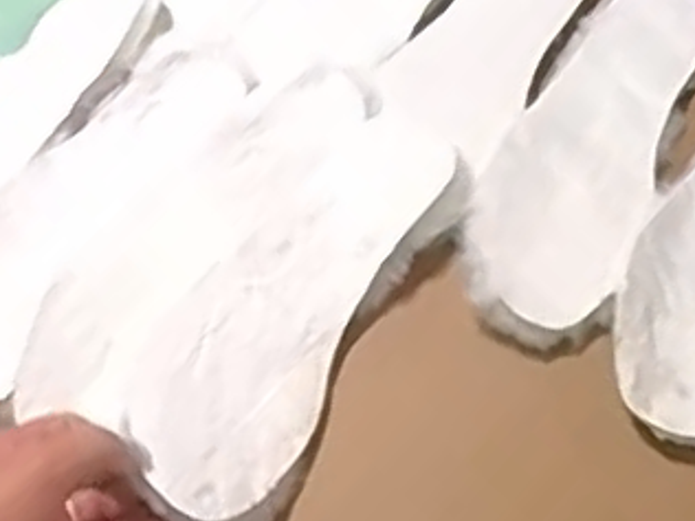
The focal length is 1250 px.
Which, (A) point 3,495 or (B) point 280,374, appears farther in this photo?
(B) point 280,374

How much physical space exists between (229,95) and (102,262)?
0.414 ft

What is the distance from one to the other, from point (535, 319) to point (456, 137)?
12.1 centimetres

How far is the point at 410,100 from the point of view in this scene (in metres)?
0.723

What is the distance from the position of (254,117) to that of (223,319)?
128 mm

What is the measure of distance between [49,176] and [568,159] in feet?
0.959

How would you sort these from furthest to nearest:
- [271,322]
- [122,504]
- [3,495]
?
[271,322] > [122,504] > [3,495]

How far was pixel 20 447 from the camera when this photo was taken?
52.1 cm

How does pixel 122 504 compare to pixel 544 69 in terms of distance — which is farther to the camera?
pixel 544 69

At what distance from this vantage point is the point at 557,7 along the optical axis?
77.5 centimetres

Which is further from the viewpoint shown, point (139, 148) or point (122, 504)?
point (139, 148)

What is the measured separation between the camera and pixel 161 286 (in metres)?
0.647

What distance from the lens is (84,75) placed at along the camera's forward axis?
72.5cm

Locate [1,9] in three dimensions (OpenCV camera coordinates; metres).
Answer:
(-0.223, -0.161, 0.804)

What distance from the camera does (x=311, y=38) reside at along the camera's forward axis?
749 millimetres

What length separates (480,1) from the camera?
0.780 metres

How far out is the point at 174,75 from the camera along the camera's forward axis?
0.724m

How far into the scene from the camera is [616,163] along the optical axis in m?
0.712

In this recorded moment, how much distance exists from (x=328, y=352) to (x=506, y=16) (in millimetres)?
257

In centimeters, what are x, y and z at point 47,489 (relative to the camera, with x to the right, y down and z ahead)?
(-12.5, 9.5, 51.7)

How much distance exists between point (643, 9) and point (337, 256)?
0.865ft

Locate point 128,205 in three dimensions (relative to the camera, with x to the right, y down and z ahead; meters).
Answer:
(-0.119, -0.030, 0.681)

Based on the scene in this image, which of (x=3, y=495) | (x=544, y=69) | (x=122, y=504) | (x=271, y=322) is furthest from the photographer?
(x=544, y=69)
